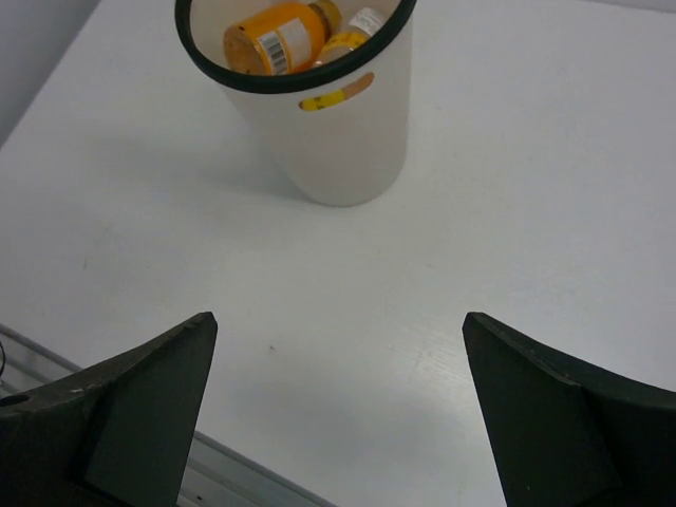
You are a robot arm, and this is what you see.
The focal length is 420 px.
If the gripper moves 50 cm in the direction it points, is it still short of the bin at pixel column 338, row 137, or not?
no
